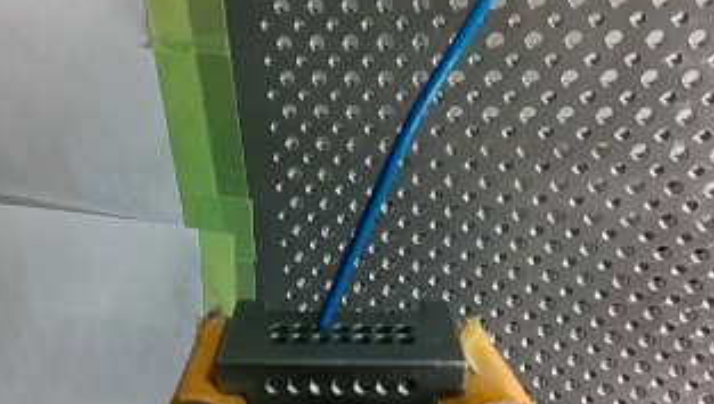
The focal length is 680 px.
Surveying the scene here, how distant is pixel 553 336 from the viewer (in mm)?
442

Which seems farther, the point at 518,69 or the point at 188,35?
the point at 188,35

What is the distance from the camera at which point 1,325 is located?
0.566 meters

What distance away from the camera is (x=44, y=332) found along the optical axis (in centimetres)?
55.7

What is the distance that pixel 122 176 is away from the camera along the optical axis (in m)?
0.469

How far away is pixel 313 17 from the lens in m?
0.398

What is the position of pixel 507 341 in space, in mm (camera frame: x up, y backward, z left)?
(-92, -451, -99)

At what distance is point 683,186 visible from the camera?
0.389 meters

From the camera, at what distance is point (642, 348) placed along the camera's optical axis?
431 mm

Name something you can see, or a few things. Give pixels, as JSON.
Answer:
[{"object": "connector", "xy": [343, 338]}, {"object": "blue cable", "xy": [402, 149]}]

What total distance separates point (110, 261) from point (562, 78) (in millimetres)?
336

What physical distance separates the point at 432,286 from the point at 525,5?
0.179 m

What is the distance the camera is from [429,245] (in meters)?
0.436

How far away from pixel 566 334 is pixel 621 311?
36 mm

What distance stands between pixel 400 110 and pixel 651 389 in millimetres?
240

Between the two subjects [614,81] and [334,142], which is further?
[334,142]

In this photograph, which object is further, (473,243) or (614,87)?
(473,243)

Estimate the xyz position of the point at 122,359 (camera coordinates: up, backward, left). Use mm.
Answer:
(-128, -545, 191)
